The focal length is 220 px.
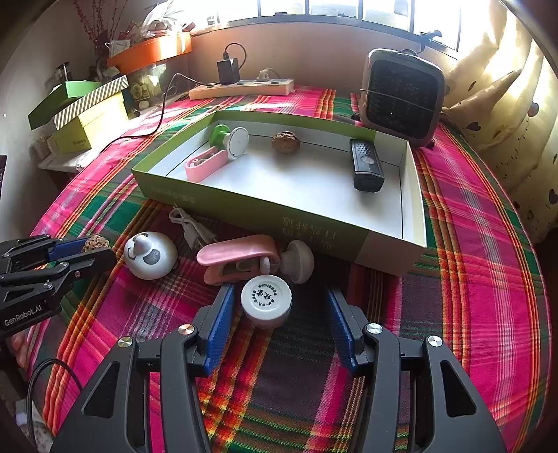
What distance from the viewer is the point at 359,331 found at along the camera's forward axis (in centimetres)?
7.5

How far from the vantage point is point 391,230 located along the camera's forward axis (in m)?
0.153

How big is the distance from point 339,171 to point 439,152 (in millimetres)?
214

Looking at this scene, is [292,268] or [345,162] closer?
[292,268]

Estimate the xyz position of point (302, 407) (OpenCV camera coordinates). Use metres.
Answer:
(0.013, 0.090, 0.084)

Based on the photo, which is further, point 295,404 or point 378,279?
point 378,279

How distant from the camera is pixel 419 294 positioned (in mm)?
119

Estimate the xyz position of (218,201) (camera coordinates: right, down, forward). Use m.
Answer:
(-0.040, -0.022, 0.142)

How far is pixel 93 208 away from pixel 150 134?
0.180 m

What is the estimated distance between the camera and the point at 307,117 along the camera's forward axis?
21.1 cm

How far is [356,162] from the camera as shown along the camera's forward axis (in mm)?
176

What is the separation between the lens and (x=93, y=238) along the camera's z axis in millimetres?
133

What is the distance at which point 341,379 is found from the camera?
9.3cm

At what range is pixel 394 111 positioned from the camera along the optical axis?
0.222m

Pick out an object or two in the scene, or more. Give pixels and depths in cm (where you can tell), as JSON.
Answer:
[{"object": "pink clip", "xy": [241, 260], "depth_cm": 12.4}, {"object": "grey USB cable", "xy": [189, 228]}, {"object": "small heater", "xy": [403, 95], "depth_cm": 20.0}, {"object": "white panda-faced holder", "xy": [150, 254], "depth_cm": 12.5}, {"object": "power strip", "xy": [241, 88], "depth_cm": 39.6}, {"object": "green-and-white spool", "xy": [228, 139], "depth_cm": 19.6}]

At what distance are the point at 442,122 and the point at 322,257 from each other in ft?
1.743

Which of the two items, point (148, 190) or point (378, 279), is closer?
point (378, 279)

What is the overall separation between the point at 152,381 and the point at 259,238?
11.3 cm
